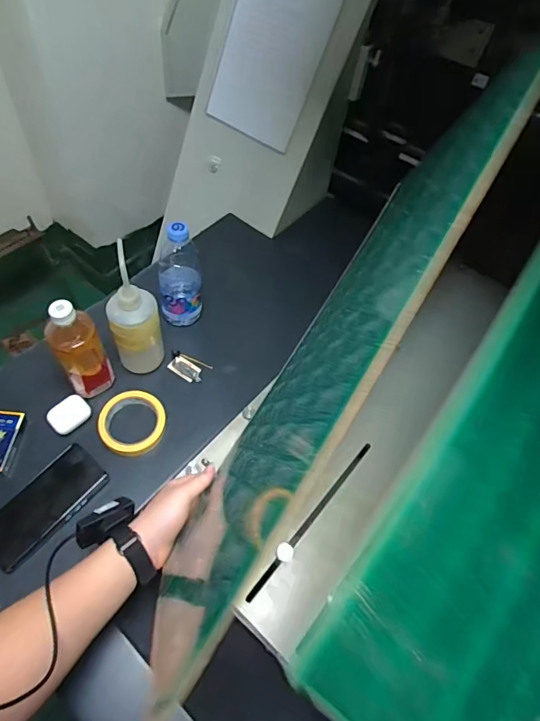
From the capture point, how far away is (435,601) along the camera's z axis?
0.402m

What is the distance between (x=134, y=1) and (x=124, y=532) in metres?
1.573

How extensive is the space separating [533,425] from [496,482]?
0.076 meters

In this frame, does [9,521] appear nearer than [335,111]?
Yes

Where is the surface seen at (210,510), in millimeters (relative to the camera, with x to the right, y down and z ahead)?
(-74, 178, 537)

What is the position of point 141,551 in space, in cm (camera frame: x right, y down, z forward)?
(-14.4, 20.9, 48.6)

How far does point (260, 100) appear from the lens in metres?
0.849

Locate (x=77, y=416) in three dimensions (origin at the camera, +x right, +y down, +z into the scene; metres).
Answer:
(-0.291, 0.082, 0.645)

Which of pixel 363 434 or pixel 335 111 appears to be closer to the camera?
pixel 363 434

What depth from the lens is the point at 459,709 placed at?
1.356ft

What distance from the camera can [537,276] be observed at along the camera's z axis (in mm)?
482

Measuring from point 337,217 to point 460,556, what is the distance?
2.626ft

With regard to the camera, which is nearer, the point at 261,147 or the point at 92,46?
the point at 261,147

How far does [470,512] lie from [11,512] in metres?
0.546

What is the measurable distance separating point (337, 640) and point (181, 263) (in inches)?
20.35

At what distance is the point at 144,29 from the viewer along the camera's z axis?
4.617 feet

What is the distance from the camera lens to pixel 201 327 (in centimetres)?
82.4

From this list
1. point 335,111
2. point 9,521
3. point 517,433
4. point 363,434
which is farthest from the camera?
point 335,111

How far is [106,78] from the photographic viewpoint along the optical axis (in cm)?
142.6

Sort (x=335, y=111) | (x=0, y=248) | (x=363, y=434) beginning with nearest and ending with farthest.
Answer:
(x=363, y=434), (x=335, y=111), (x=0, y=248)

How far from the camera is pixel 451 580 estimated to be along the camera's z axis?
0.413 metres

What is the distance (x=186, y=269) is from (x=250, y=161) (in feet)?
1.070

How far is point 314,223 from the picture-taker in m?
1.007
